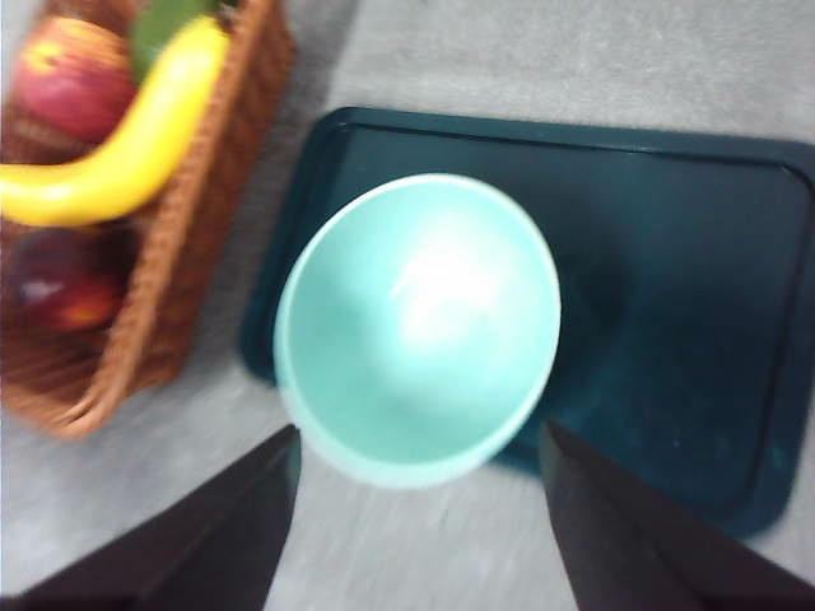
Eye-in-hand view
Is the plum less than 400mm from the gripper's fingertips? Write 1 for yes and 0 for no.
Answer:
1
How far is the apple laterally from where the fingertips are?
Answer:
199mm to the left
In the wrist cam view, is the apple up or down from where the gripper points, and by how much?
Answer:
72mm up
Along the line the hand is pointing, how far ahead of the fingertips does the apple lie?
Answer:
255mm
